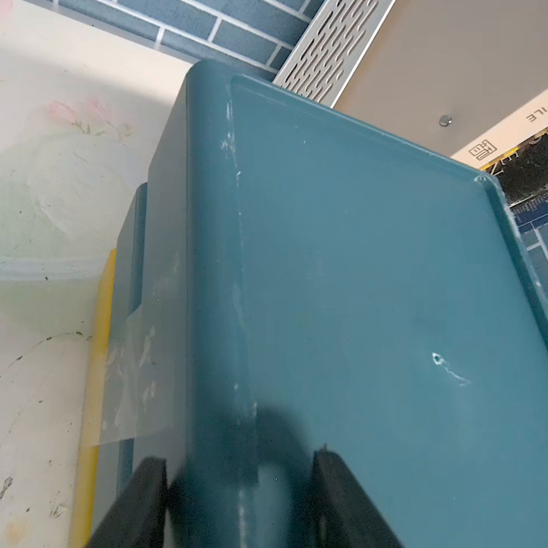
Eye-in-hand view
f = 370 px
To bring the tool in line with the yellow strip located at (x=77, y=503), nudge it left.
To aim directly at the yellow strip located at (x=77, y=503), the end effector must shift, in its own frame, down.
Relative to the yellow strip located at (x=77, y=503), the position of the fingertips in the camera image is higher.
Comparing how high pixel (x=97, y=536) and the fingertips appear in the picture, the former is lower.
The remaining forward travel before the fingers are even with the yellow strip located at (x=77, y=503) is 85 mm.
